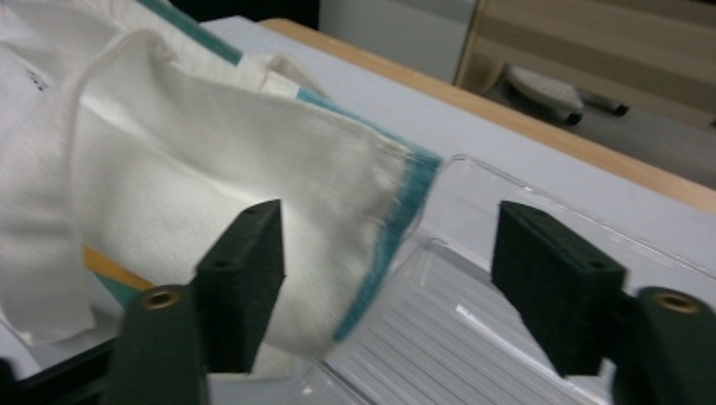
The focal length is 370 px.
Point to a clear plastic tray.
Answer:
(471, 329)

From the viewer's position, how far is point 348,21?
162.1 cm

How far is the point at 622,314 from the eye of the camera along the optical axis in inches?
2.69

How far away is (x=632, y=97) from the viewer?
1161mm

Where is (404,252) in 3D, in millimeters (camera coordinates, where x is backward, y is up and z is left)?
(-263, -36, -34)

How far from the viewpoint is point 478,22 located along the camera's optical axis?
1.327 meters

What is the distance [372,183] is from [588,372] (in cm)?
6.7

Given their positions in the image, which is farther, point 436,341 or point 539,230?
point 436,341

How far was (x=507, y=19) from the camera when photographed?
4.149 feet

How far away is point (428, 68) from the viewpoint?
59.29 inches

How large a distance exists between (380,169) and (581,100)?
207.6cm

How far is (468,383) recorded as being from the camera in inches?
7.87

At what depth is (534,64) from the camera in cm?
129.1

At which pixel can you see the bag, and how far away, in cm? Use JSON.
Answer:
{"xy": [338, 194], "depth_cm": 11.5}

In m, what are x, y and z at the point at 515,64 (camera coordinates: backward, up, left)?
(-1.326, 0.498, -0.576)

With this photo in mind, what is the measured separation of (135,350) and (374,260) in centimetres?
6.9

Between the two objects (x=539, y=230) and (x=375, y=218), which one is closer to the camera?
(x=539, y=230)

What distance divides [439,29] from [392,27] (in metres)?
0.212

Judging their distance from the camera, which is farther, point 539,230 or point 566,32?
point 566,32
